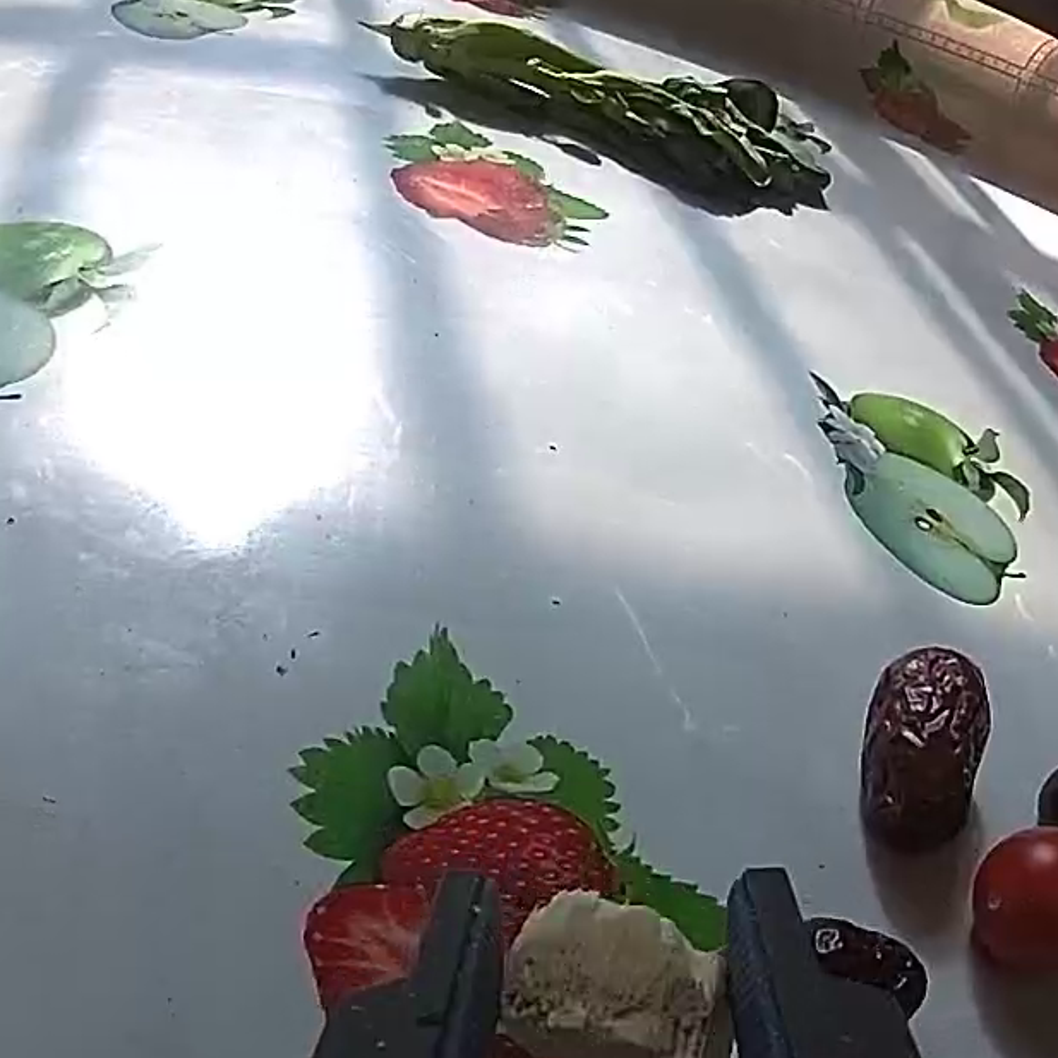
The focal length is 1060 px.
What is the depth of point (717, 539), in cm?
24.8
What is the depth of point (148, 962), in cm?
14.1
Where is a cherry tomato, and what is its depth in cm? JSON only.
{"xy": [1041, 895], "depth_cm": 18.1}
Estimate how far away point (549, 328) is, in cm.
28.2
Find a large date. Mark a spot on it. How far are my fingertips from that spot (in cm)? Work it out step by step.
Where the fingertips would meet: at (612, 899), depth ~ 13.1 cm
Large date: at (925, 719), depth ~ 19.9 cm
Ahead = object depth - fingertip depth = 19.9 - 13.1 = 6.8 cm
Right of the fingertips ~ 6.1 cm
Down from the fingertips ~ -1.6 cm
Distance = sqrt(ahead**2 + right**2 + down**2) = sqrt(6.8**2 + 6.1**2 + (-1.6)**2) = 9.3 cm
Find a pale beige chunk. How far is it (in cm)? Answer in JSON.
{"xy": [609, 993], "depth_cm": 10.8}
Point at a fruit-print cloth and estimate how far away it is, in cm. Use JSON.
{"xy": [312, 427], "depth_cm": 22.6}
